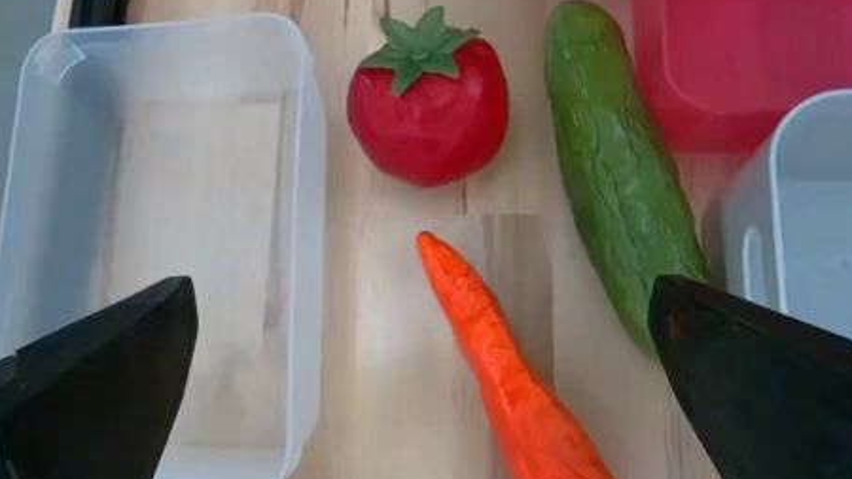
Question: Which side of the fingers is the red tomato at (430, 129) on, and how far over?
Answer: Something like 1.4 centimeters to the right.

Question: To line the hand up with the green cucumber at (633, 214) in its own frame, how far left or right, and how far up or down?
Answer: Shift 9.0 centimeters to the right and 2.9 centimeters down.

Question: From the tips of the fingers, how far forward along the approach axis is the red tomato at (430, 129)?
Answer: Approx. 13.5 centimeters.

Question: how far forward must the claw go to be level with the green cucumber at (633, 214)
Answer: Around 12.1 centimeters forward.

